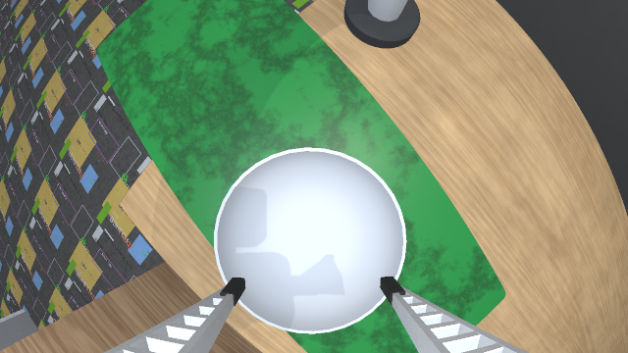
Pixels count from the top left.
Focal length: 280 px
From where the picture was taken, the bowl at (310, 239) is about 28 centimetres away.
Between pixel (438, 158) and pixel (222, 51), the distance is 28 centimetres.
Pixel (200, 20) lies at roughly 29 centimetres from the camera.
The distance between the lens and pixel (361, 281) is 27 centimetres.
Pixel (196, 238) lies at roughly 29 centimetres from the camera.
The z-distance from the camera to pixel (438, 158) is 29 centimetres.
